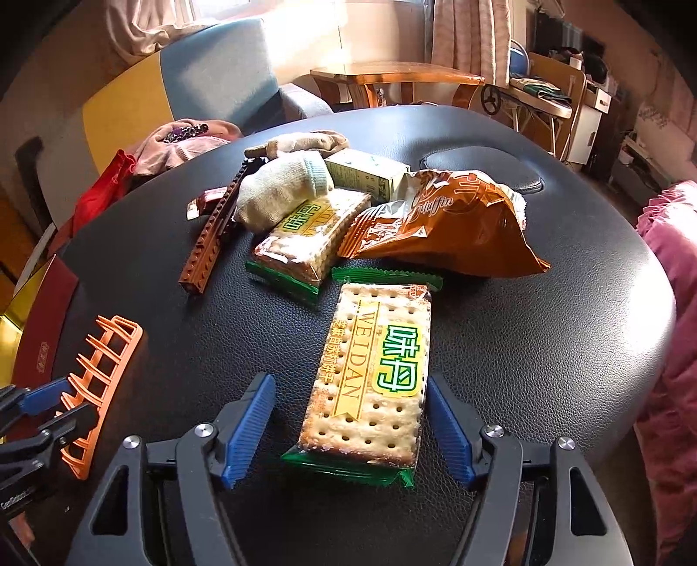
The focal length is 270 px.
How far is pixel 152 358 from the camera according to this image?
0.151 m

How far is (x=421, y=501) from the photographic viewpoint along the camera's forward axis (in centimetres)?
9.6

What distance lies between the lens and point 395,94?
102.2 centimetres

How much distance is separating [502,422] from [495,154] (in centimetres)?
32.4

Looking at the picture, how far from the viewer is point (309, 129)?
1.130 ft

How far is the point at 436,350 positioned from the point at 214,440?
0.114 meters

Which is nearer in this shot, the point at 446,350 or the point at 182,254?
the point at 446,350

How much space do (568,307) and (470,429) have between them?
0.139 m

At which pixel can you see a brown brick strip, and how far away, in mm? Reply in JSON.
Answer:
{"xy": [214, 243], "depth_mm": 187}

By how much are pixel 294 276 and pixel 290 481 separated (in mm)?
116

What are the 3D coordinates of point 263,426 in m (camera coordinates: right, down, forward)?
(-0.035, 0.050, 0.098)

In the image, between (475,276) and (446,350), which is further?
(475,276)

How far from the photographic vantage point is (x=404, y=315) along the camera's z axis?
127mm

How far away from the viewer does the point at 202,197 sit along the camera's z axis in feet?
0.736

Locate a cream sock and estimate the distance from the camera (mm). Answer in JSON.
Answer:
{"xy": [279, 196], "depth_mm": 172}

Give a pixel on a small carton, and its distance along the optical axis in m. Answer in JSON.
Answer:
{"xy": [370, 172], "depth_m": 0.192}

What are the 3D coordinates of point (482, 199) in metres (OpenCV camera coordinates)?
(0.071, -0.056, 0.121)

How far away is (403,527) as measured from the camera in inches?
3.53

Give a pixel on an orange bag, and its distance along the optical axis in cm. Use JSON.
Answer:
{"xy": [453, 227], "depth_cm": 13.1}

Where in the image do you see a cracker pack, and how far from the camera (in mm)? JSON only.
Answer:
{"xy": [374, 379], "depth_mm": 110}

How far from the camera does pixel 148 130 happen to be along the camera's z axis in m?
0.589

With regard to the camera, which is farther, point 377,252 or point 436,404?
point 377,252

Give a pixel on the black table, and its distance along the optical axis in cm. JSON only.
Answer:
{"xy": [544, 348], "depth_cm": 12.8}
